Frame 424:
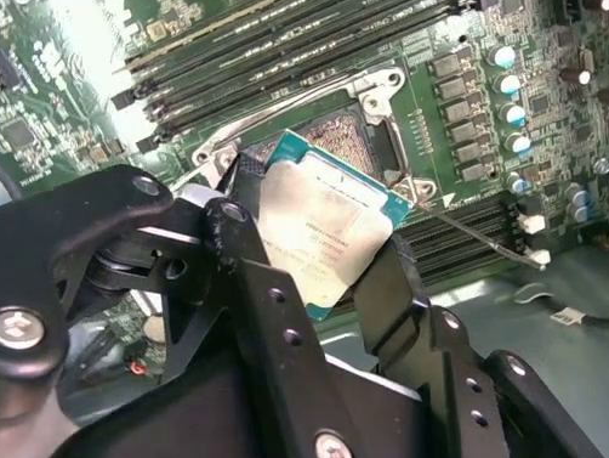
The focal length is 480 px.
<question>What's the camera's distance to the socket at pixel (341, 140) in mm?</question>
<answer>The depth is 225 mm.</answer>
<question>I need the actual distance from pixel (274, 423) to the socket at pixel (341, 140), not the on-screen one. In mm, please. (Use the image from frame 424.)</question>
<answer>roughly 175 mm</answer>
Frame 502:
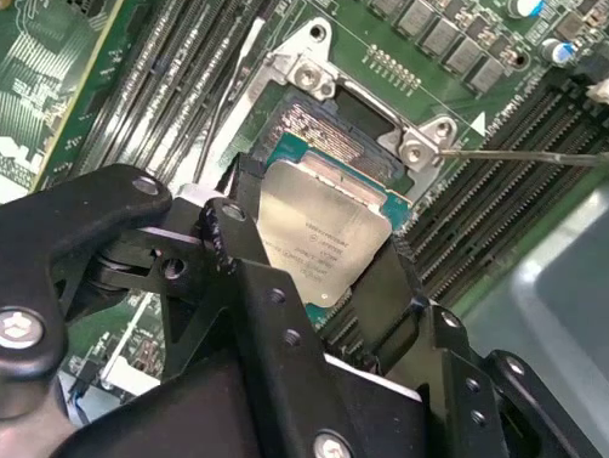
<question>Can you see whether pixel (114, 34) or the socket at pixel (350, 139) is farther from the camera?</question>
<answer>The socket at pixel (350, 139) is more distant.</answer>
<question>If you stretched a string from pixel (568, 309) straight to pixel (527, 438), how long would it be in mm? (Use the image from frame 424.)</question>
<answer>It's about 150 mm.</answer>
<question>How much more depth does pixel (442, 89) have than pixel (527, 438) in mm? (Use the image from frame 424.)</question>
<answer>By about 112 mm.</answer>
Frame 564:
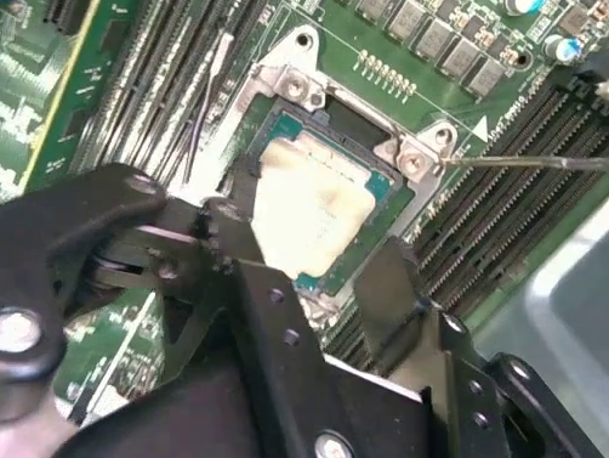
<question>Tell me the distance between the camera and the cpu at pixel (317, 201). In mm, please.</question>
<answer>Estimated at 170 mm.</answer>
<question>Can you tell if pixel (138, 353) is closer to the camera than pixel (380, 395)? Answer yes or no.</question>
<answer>no</answer>
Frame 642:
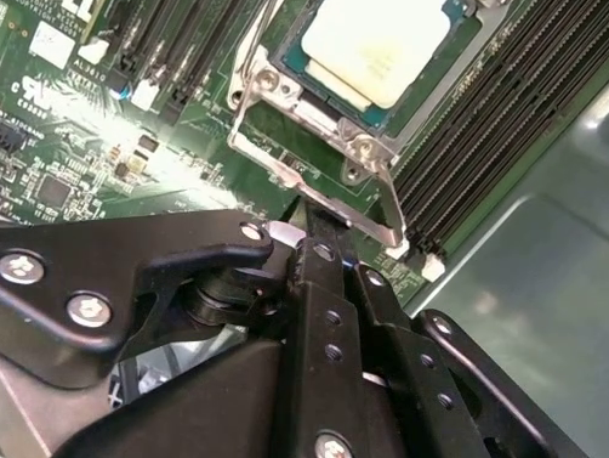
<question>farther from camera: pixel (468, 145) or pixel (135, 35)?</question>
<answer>Farther: pixel (468, 145)</answer>
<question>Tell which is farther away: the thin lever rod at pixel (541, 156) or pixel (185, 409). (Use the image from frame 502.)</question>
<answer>That's the thin lever rod at pixel (541, 156).</answer>
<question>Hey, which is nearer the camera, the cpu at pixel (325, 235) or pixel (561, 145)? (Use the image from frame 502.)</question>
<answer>That's the cpu at pixel (325, 235).</answer>
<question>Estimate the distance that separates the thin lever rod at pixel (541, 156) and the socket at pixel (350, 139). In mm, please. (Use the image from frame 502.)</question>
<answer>66 mm or so.</answer>
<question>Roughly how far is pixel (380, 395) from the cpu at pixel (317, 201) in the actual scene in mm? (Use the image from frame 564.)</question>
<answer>Around 93 mm, point to point.</answer>
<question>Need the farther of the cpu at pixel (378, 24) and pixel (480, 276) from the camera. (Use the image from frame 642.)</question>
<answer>Pixel (480, 276) is the more distant one.</answer>
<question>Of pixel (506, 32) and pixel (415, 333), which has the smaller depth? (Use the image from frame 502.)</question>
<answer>That's pixel (415, 333).</answer>
